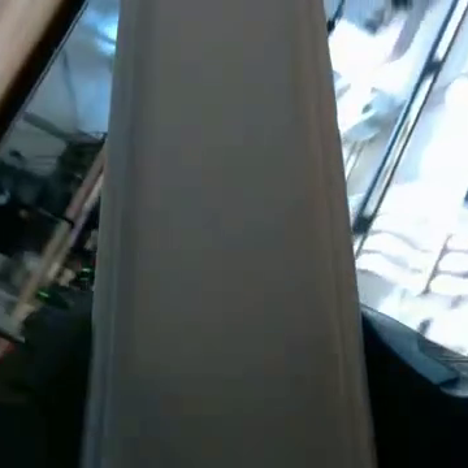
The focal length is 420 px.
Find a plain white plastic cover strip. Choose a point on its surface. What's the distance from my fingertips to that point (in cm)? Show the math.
Where the fingertips would meet: pixel (221, 307), depth ≈ 10.9 cm
Plain white plastic cover strip: pixel (228, 385), depth ≈ 7.7 cm
Ahead = object depth - fingertip depth = 7.7 - 10.9 = -3.2 cm
Right of the fingertips ≈ -0.2 cm
Down from the fingertips ≈ 0.9 cm
Distance = √(ahead² + right² + down²) = √((-3.2)² + (-0.2)² + 0.9²) = 3.3 cm
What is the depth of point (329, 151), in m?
0.090
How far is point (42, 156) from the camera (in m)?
2.435
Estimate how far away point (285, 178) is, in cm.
8.9
